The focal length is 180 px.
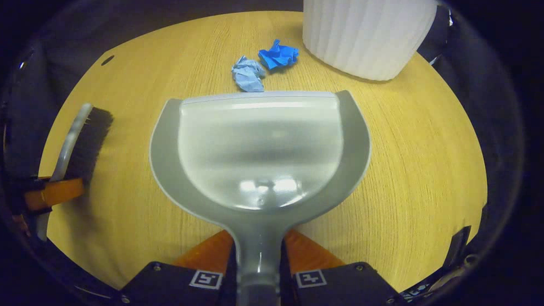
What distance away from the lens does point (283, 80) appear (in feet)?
0.687

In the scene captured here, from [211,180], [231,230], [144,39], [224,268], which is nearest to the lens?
[224,268]

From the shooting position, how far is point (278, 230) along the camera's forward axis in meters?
0.115

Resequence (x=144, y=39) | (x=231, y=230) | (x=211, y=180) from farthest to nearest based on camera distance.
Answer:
(x=144, y=39) > (x=211, y=180) > (x=231, y=230)

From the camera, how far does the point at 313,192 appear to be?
0.496 feet

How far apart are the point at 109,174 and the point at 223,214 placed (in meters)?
0.170

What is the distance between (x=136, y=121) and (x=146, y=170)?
0.085 meters

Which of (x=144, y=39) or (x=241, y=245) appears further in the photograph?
(x=144, y=39)

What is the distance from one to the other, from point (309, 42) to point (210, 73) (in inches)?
6.15

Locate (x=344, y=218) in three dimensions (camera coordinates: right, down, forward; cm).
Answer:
(7.0, 7.1, 14.7)

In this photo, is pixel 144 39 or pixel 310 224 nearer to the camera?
pixel 310 224

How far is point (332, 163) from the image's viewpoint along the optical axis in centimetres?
16.0

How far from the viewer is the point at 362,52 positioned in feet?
0.553

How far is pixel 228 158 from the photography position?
0.165 metres

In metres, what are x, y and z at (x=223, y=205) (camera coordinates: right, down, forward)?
(-0.043, 0.054, 0.146)

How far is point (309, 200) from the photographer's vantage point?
146mm

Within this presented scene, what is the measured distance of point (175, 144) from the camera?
0.537 ft

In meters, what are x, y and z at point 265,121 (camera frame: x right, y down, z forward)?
(-0.007, -0.036, 0.177)

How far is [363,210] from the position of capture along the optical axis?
150 mm

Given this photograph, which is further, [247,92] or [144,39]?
[144,39]

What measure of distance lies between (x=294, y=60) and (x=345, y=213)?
0.223 m

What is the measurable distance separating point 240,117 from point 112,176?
18.5 centimetres

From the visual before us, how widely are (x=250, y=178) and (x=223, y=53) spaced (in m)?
0.225
